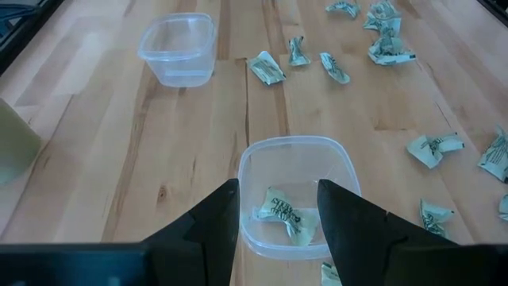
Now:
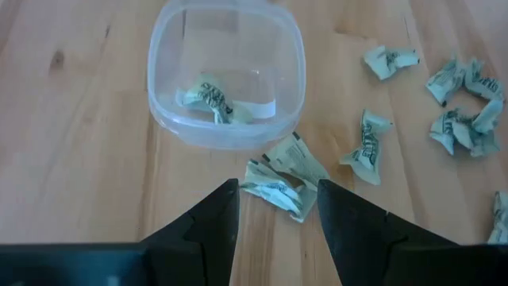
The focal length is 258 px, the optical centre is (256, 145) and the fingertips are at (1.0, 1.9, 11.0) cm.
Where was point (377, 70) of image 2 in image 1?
[424, 160]
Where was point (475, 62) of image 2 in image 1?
out of view
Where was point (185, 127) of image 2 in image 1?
[267, 249]
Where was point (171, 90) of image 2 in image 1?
[248, 208]
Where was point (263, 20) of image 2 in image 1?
[313, 146]
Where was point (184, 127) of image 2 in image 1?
[266, 249]
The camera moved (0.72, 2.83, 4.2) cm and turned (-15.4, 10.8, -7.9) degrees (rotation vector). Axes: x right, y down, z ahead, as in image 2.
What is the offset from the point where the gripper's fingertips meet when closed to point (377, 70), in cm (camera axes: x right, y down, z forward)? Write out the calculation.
In image 1: (424, 160)
Lens distortion: small
Without the rotation = (424, 160) rotated by (15.4, -10.8, 7.9) degrees = (364, 110)
Parallax in y = 110 - 70 = 40 px
Pixels from centre = 110 - 145 = -35 px
Depth = (focal length * move down - pixels from centre * move ahead) / parallax = (258 * 2.83 - (-35) * 4.2) / 40 = (730.14 - (-147)) / 40 = 877.14 / 40 = 21.9 cm
Right of the camera = (x - centre x) * depth / focal length = (377 - 256) * 21.9 / 258 = 10.3 cm
Down from the camera = (y - centre y) * depth / focal length = (70 - 145) * 21.9 / 258 = -6.4 cm
Offset = (right, down, depth) - fingertips = (10.3, -6.4, 21.9) - (1.0, 1.9, 11.0) = (9.3, -8.3, 10.9) cm
Between the fingers? no
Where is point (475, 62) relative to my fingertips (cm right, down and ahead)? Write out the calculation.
In image 1: out of view, so can't triangulate
Depth by eye ≈ 23.4 cm
Right of the camera ≈ 20.1 cm
Down from the camera ≈ -7.6 cm
Offset = (right, down, depth) - fingertips = (20.1, -7.6, 23.4) - (1.0, 1.9, 11.0) = (19.1, -9.5, 12.4) cm
Between the fingers? no
